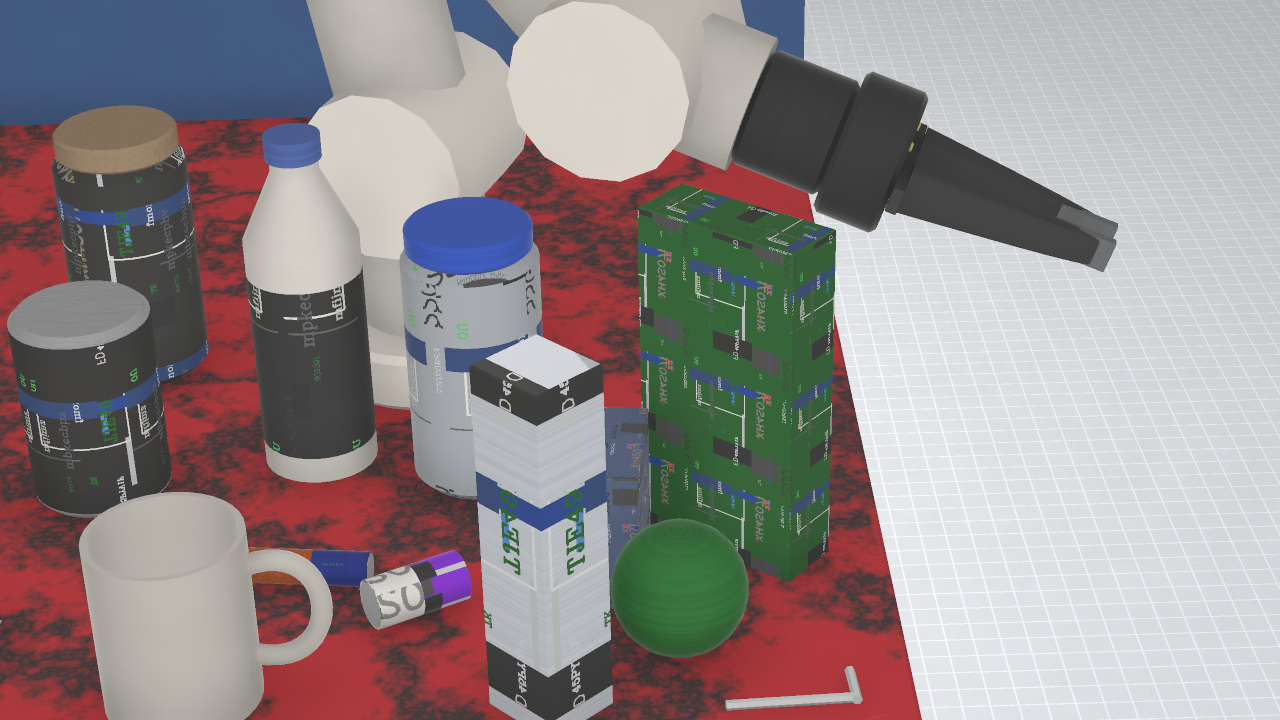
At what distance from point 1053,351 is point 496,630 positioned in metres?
2.007

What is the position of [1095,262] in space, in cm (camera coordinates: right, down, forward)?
(23.8, -5.1, 120.1)

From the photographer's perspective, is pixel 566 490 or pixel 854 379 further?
pixel 854 379

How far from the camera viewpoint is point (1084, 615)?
96.40 inches

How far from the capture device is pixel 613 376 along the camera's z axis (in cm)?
136.5

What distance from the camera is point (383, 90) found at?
1260mm

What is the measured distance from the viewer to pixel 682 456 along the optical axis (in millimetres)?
1181

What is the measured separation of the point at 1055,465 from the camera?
2.719 metres

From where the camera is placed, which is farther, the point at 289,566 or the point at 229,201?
the point at 229,201

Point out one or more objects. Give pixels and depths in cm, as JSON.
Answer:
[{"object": "jar", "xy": [461, 320], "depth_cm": 118.7}, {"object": "box", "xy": [738, 372], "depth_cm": 113.3}]

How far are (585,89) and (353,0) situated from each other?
152mm

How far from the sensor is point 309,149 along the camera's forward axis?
3.911ft

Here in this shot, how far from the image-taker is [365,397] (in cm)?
126.1

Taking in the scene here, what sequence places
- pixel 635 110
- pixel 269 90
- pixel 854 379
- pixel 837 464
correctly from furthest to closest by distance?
pixel 854 379 → pixel 269 90 → pixel 837 464 → pixel 635 110

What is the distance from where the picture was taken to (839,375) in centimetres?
136.1

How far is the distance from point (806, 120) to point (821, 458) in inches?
6.95

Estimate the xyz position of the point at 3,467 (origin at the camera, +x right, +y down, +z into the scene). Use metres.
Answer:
(-0.356, 0.060, 1.285)

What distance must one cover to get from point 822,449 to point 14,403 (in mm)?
498
